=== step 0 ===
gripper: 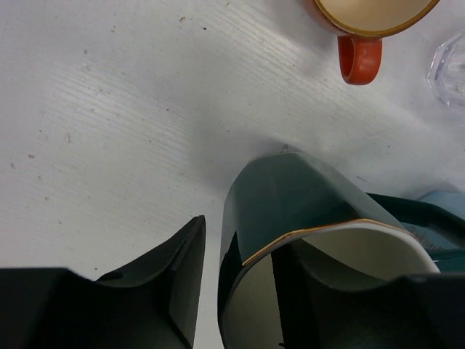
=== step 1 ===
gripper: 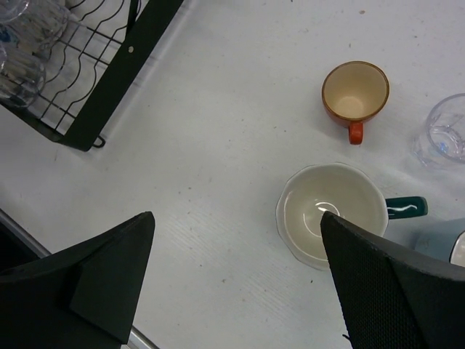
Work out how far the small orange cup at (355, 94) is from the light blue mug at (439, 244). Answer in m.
About 0.182 metres.

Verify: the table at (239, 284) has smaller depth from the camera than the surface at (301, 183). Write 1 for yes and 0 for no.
0

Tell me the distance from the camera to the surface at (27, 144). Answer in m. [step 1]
0.451 metres from the camera.

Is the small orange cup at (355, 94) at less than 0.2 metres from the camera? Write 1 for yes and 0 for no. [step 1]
0

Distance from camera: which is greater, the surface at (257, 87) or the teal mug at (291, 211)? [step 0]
The surface at (257, 87) lies farther out.

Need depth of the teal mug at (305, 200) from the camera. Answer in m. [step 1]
The depth is 0.244 metres.

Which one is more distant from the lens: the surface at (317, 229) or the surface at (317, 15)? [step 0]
The surface at (317, 15) is the farther one.

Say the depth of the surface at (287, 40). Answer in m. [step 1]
I'd estimate 0.372 metres.

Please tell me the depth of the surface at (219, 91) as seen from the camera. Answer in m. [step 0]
The depth is 0.178 metres.

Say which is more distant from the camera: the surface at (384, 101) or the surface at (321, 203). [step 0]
I think the surface at (384, 101).

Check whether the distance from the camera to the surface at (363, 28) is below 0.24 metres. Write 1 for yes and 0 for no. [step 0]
1

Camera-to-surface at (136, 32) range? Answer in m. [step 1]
The surface at (136, 32) sits about 0.355 metres away.

